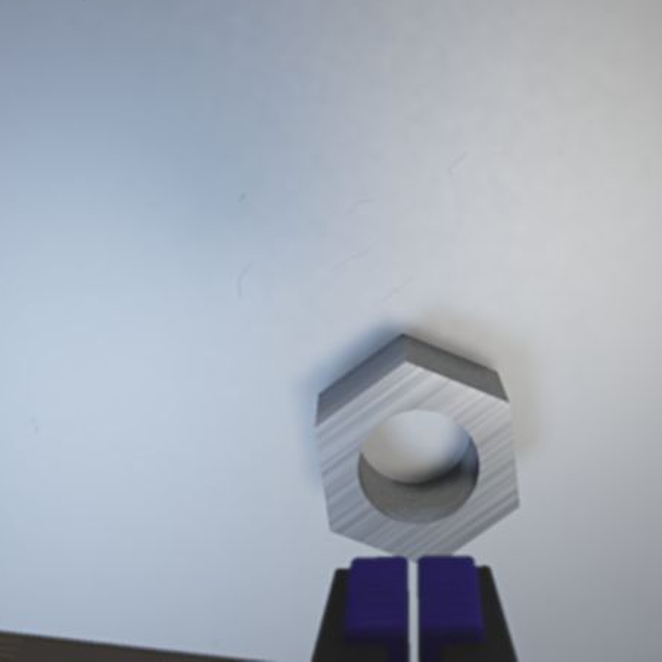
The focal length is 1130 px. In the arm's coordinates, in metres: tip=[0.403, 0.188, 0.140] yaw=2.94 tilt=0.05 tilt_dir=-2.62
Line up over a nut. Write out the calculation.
Nut: at (428, 503)
Spot straight below the gripper: (386, 333)
Error right in the picture: about 0.008 m
Error up in the picture: about -0.034 m
Picture right, in the arm's axes = (cos(yaw), sin(yaw)) = (cos(2.94), sin(2.94)) = (-0.980, 0.200)
Picture up, in the arm's axes = (-sin(yaw), cos(yaw)) = (-0.200, -0.980)
Move = error right * picture right + error up * picture up = 0.008 * (-0.980, 0.200) + (-0.034) * (-0.200, -0.980) = (-0.001, 0.035) m
Target = tip + move = (0.403, 0.188) + (-0.001, 0.035) = (0.402, 0.223) m
Length of the move = sqrt((-0.001)^2 + 0.035^2) = 0.035 m
Already lined up (within 0.02 m)? 0.035 >= 0.02, so no
